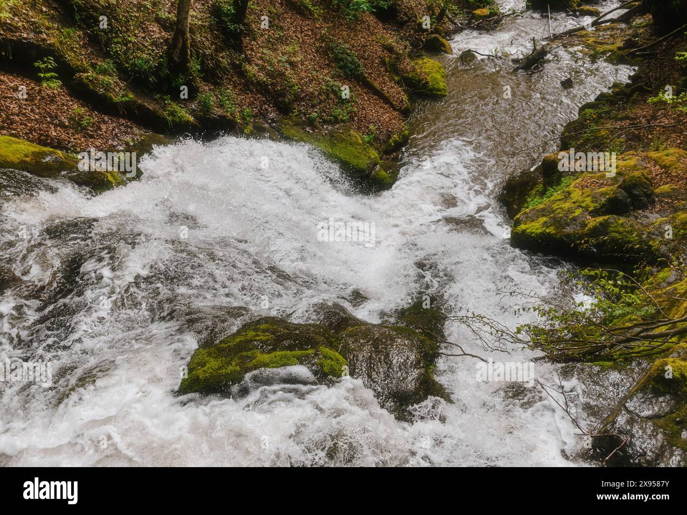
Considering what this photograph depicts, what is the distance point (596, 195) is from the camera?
8.77m

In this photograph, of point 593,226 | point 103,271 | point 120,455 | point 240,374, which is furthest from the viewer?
point 593,226

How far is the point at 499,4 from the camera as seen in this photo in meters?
22.6

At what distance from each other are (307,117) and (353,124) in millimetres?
1553

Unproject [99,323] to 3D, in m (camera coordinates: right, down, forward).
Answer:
(-3.53, 0.95, 5.79)

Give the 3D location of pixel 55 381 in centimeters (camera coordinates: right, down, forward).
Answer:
(-362, 156, 502)

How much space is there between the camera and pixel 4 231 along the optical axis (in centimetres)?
628

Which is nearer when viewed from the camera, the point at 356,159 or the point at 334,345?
the point at 334,345

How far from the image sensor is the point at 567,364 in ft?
20.4

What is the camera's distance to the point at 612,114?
40.3ft

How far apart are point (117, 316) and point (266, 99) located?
841 centimetres

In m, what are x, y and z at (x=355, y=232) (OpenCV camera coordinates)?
(0.31, -0.64, 10.01)

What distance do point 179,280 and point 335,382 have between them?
3.32 m

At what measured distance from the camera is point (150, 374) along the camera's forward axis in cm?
532

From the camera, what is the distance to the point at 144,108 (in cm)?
971

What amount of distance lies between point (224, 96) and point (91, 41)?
3210 mm

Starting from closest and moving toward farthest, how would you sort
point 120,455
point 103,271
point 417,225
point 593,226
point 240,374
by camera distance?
point 120,455 → point 240,374 → point 103,271 → point 593,226 → point 417,225

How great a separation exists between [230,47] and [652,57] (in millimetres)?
15823

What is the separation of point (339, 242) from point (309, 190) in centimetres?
200

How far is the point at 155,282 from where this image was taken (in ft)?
21.7

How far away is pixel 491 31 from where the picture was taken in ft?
66.6
